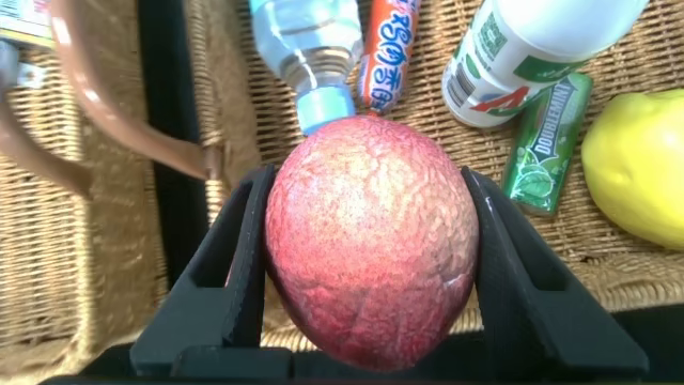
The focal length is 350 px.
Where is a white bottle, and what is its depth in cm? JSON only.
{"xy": [513, 54], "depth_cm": 13.5}
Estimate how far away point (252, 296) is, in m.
0.091
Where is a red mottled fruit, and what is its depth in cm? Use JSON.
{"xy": [368, 241], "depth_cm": 8.8}
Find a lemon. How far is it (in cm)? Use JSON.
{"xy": [641, 166], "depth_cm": 15.8}
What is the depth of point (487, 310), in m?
0.104
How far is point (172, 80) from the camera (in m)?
0.247
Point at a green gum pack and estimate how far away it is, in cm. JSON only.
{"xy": [545, 144], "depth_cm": 19.2}
